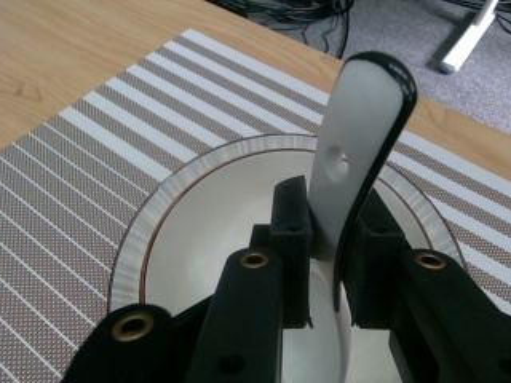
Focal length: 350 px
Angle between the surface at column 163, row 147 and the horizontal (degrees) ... 0
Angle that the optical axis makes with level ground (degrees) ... 56
